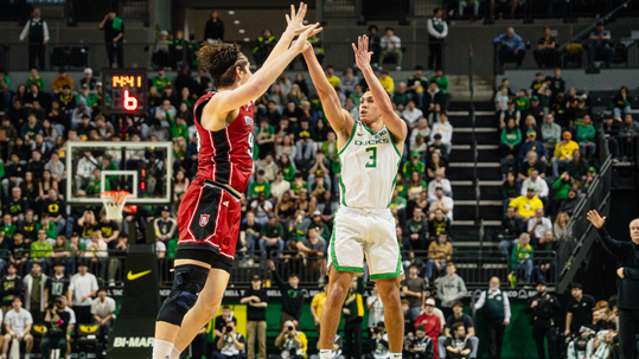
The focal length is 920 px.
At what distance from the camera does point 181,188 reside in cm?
2128

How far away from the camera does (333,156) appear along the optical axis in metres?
22.5

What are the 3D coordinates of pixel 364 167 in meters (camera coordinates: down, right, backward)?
(-0.10, 0.39, -7.90)

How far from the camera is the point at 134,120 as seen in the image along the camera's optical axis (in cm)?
2459

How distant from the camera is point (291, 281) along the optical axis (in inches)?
719

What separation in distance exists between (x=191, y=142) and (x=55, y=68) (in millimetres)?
7485

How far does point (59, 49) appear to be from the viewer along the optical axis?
91.7 ft

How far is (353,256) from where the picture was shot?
7.78 metres

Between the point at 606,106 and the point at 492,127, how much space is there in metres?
3.21

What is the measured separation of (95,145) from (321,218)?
560cm

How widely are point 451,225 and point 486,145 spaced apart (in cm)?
498

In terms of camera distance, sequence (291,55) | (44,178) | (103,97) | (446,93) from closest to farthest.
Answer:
1. (291,55)
2. (103,97)
3. (44,178)
4. (446,93)

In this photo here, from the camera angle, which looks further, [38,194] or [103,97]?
[38,194]

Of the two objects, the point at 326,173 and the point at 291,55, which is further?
the point at 326,173

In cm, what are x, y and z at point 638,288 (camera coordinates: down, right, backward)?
(137, 400, -1147)

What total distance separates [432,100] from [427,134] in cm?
210

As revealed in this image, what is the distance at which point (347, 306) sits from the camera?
708 inches

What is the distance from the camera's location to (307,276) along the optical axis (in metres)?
19.1

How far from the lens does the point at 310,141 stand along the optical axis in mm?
23221

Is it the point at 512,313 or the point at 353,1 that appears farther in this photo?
the point at 353,1

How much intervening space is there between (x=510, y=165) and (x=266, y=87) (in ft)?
59.6

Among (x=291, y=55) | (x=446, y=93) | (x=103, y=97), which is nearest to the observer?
(x=291, y=55)

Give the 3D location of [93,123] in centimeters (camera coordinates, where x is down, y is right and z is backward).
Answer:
(-145, -590, -2391)
